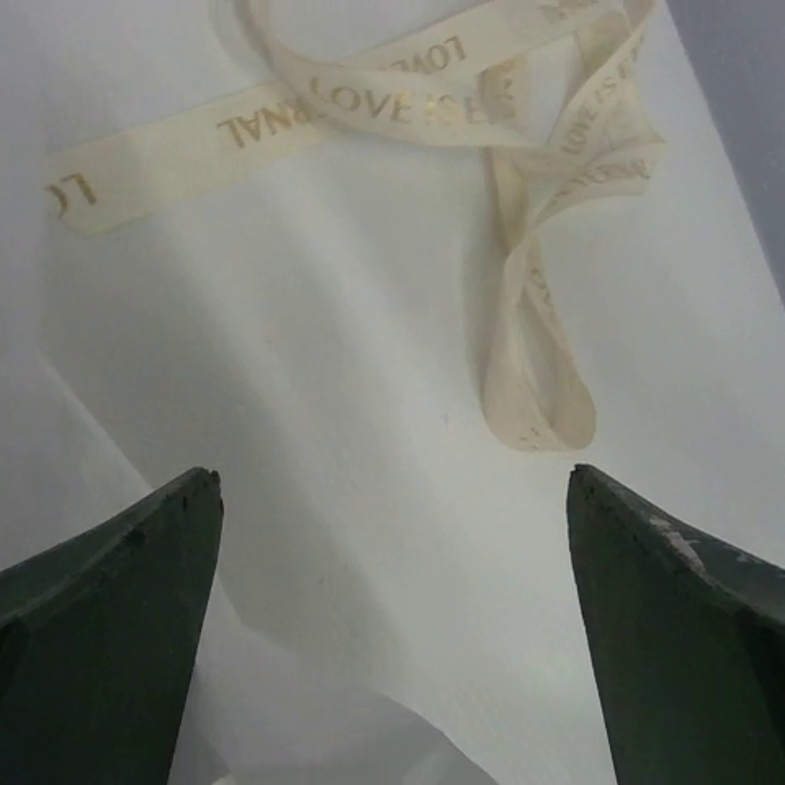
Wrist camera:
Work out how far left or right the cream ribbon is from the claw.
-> 1.4 cm right.
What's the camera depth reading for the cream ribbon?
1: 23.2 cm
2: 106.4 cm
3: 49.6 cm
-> 1
